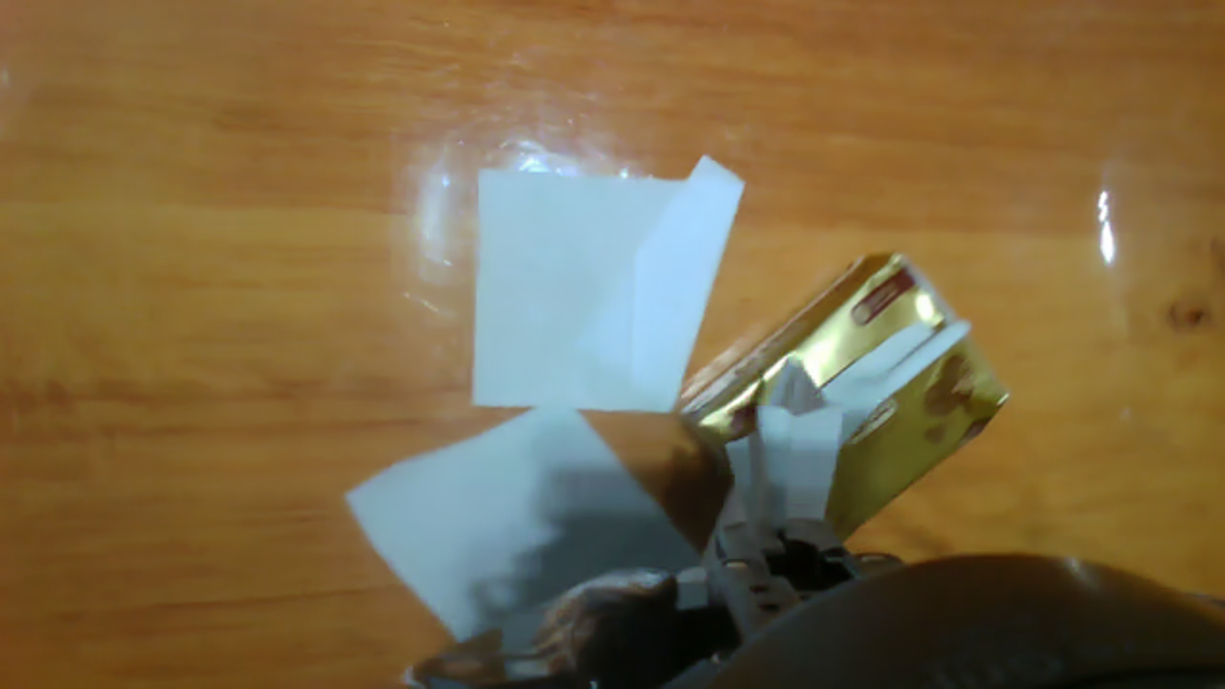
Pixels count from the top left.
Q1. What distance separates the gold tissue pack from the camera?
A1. I'd estimate 38.2 cm.

